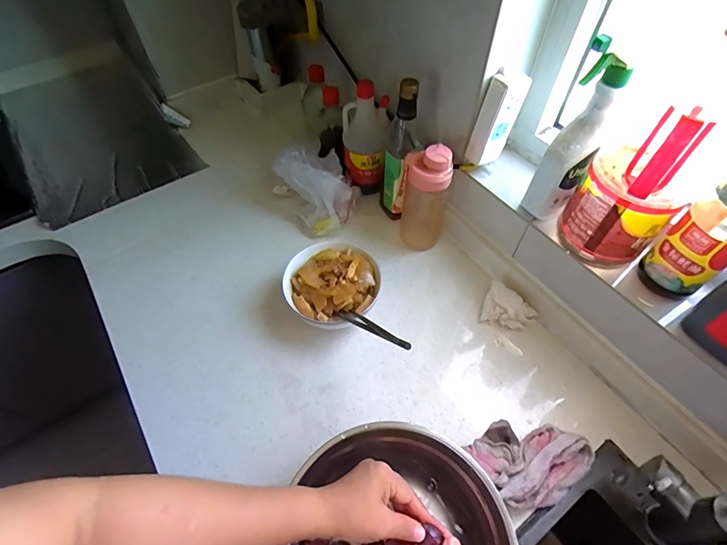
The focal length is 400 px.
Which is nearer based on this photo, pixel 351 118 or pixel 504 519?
pixel 504 519

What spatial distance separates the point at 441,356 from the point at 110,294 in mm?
576

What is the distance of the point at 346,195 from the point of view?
704mm

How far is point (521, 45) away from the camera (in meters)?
0.53

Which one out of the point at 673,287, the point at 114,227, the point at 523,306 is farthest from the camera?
the point at 114,227

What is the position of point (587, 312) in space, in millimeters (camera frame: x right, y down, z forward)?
(331, 59, 585)

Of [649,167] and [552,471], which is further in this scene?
[552,471]

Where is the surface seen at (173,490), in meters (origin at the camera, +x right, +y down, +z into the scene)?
(-0.160, 0.184, 0.332)

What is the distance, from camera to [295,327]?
2.100ft

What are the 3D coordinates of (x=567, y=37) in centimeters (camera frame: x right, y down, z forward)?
(26.8, -31.0, 52.1)

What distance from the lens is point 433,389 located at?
1.918ft

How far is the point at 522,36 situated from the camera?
0.52 m

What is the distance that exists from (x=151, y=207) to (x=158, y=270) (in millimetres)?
169

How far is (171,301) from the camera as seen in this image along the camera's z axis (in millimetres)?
678

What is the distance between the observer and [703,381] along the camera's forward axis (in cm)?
48.6

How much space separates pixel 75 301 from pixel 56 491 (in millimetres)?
846

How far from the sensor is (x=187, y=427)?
560 millimetres

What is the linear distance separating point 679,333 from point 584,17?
0.41 m

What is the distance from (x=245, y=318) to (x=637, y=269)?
58.4 centimetres

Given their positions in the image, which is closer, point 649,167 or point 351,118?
point 649,167

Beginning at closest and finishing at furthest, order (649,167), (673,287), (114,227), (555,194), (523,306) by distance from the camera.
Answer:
1. (649,167)
2. (673,287)
3. (555,194)
4. (523,306)
5. (114,227)

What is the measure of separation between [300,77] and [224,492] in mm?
908

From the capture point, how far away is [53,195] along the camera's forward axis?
0.84m
